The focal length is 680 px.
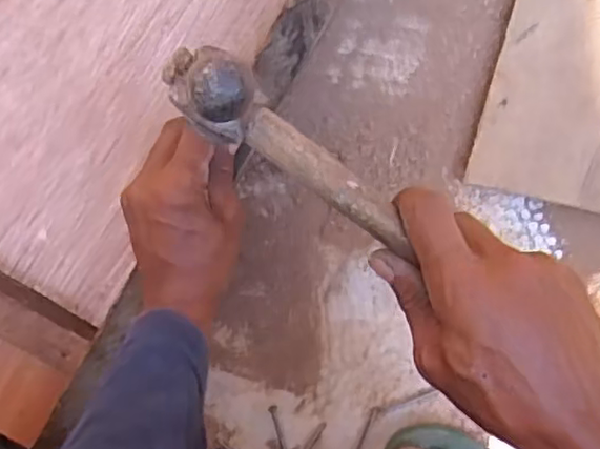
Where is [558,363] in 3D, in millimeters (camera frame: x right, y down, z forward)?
(111, 60, 299)

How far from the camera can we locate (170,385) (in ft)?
1.180

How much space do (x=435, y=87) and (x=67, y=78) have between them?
0.292 metres

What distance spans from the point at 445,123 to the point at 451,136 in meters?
0.011

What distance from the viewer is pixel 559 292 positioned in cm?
31.0

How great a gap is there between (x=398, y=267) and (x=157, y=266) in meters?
0.147

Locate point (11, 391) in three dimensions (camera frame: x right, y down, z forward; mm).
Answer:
(-232, 134, 537)

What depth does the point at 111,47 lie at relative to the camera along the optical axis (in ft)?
1.736

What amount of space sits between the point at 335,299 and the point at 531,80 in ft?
0.744

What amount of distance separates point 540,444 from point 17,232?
0.409 m

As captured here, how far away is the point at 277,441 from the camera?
1.851 feet

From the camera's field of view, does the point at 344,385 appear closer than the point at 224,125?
No

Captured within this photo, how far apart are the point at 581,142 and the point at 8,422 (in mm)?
495

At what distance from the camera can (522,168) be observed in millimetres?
529

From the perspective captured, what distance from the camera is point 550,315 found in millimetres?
302

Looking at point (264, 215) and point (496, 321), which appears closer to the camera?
point (496, 321)

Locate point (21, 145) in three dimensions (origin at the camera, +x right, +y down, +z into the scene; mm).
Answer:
(-217, -61, 525)

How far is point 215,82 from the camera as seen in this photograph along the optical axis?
27.2 centimetres

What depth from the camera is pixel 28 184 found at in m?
0.525

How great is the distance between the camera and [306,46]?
0.465 m

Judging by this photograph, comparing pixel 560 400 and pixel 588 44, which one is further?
pixel 588 44
